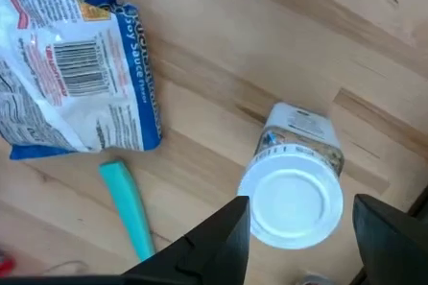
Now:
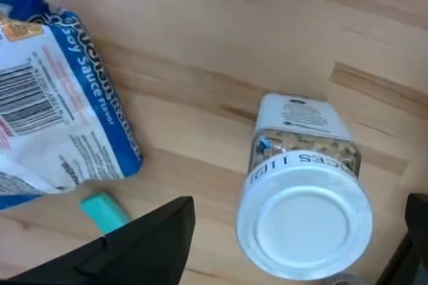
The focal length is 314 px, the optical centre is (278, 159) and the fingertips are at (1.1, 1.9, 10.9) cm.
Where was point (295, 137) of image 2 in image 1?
[295, 136]
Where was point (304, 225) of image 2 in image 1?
[289, 201]
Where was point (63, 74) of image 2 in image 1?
[117, 54]
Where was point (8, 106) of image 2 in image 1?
[69, 70]
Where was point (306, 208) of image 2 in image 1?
[293, 187]
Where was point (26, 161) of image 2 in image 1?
[70, 119]
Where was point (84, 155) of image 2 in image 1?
[116, 124]
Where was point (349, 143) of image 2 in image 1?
[337, 149]
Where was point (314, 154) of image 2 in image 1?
[307, 149]
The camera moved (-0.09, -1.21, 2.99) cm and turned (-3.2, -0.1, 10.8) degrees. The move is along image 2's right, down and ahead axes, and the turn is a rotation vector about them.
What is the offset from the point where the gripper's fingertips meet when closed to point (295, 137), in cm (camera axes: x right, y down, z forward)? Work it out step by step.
Match in image 1: (295, 136)
Lens distortion: small
Without the rotation = (295, 136) rotated by (3.2, 0.1, -10.8) degrees = (289, 116)
Parallax in y = 116 - 137 = -21 px
Pixels from centre = 116 - 159 = -43 px
Depth = (focal length * move down - pixels from centre * move ahead) / parallax = (314 * (-1.21) - (-43) * 2.99) / (-21) = (-379.94 - (-128.57)) / (-21) = -251.37 / (-21) = 12.0 cm
Right of the camera = (x - centre x) * depth / focal length = (295 - 278) * 12.0 / 314 = 0.6 cm
Down from the camera = (y - centre y) * depth / focal length = (137 - 159) * 12.0 / 314 = -0.8 cm
Offset = (right, down, depth) - fingertips = (0.6, -0.8, 12.0) - (1.1, 1.9, 10.9) = (-0.5, -2.7, 1.1) cm
Would the fingertips close on that exact spot? no
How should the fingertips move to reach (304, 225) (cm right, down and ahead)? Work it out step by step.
Match in image 1: (289, 201)
Lens distortion: small
Without the rotation = (289, 201) rotated by (3.2, 0.1, -10.8) degrees = (295, 181)
Parallax in y = 181 - 225 = -44 px
Pixels from centre = 181 - 159 = 22 px
Depth = (focal length * move down - pixels from centre * move ahead) / parallax = (314 * (-1.21) - 22 * 2.99) / (-44) = (-379.94 - 65.78) / (-44) = -445.72 / (-44) = 10.1 cm
Right of the camera = (x - centre x) * depth / focal length = (304 - 278) * 10.1 / 314 = 0.8 cm
Down from the camera = (y - centre y) * depth / focal length = (225 - 159) * 10.1 / 314 = 2.1 cm
Offset = (right, down, depth) - fingertips = (0.8, 2.1, 10.1) - (1.1, 1.9, 10.9) = (-0.3, 0.2, -0.8) cm
Would the fingertips close on that exact spot? yes
